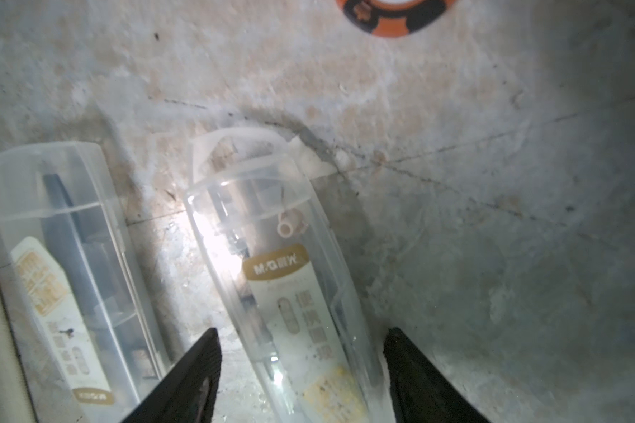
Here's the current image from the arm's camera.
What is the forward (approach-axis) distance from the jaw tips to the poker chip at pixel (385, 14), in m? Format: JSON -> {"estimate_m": 0.027}
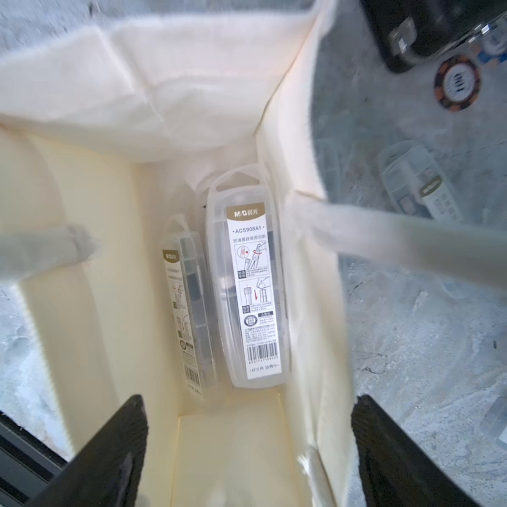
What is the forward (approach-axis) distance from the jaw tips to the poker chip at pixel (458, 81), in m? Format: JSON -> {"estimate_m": 0.215}
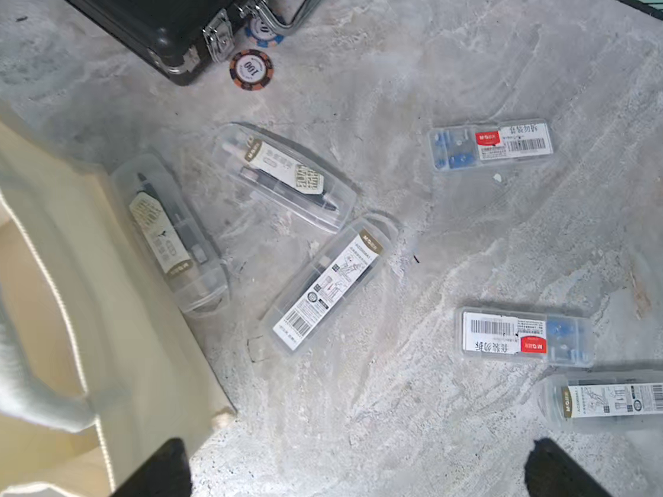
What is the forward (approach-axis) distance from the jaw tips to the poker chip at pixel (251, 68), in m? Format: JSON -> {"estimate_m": 0.349}
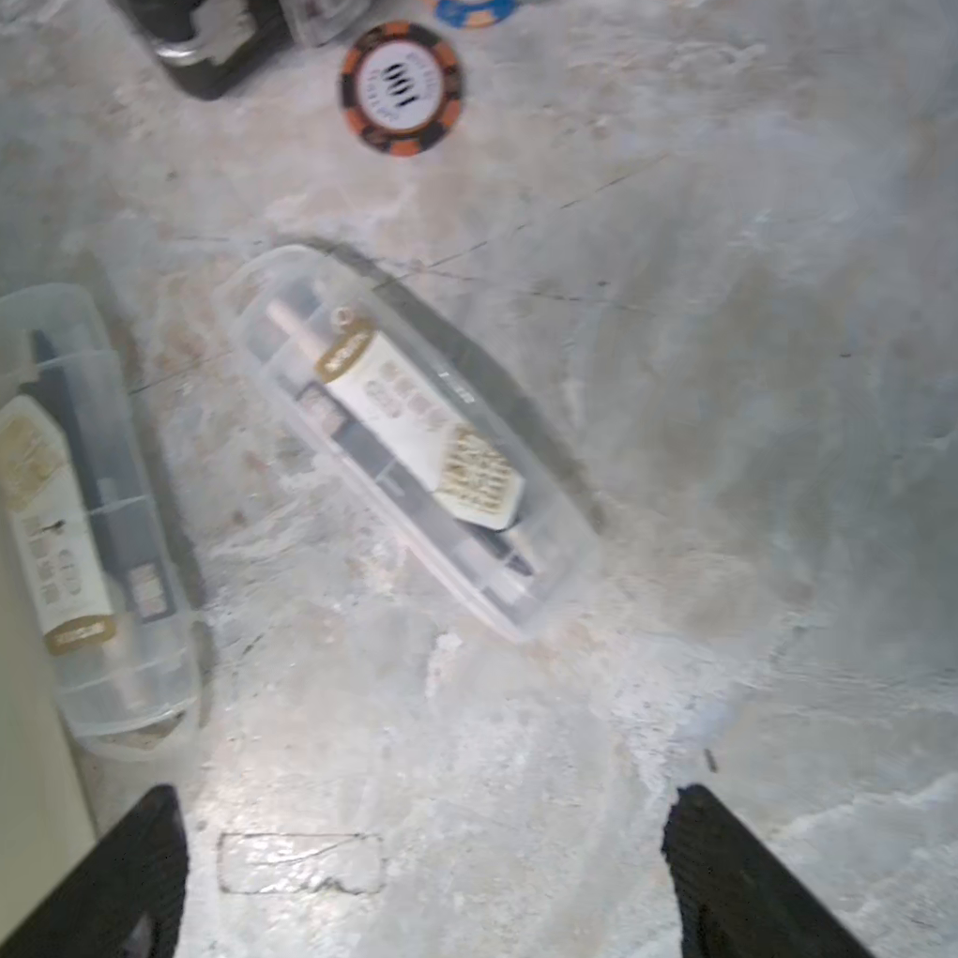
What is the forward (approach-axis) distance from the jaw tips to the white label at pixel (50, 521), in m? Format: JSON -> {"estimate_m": 0.099}
